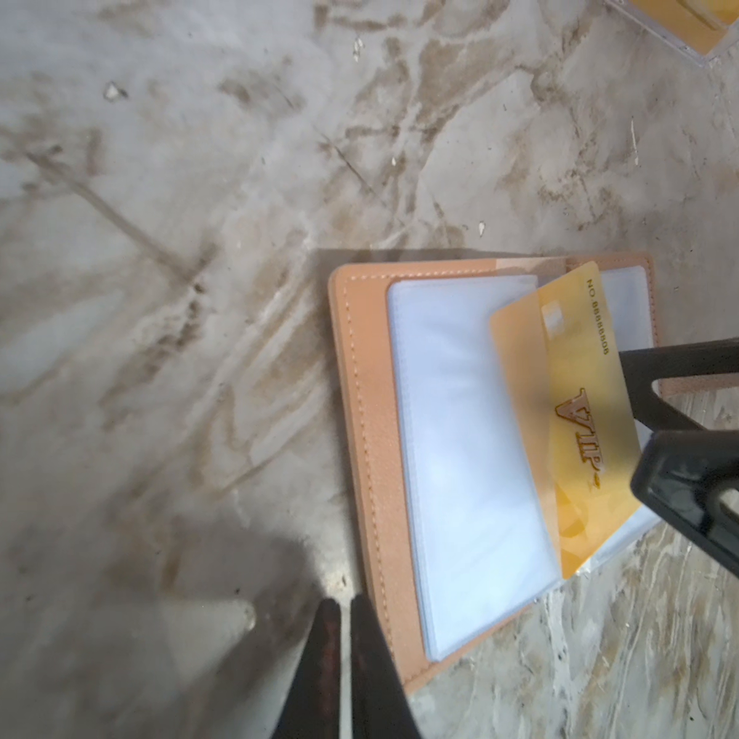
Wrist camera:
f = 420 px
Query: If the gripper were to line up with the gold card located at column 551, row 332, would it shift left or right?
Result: right
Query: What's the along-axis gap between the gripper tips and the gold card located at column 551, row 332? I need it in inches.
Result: 2.4 inches
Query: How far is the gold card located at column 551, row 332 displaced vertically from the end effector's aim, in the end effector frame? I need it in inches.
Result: up 1.7 inches
